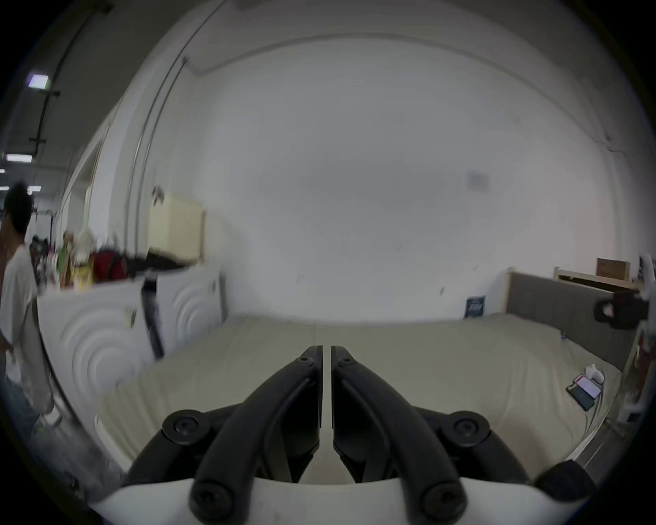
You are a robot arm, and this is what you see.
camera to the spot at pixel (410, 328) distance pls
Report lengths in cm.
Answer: Depth: 91.3 cm.
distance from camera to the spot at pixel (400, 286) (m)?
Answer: 1.230 m.
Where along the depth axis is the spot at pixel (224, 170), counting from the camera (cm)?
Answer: Approximately 130.1 cm.
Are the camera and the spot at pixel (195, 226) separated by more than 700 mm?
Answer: yes
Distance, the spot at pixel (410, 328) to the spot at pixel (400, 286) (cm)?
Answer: My estimate is 36.9 cm.
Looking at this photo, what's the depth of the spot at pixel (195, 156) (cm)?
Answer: About 132.0 cm.
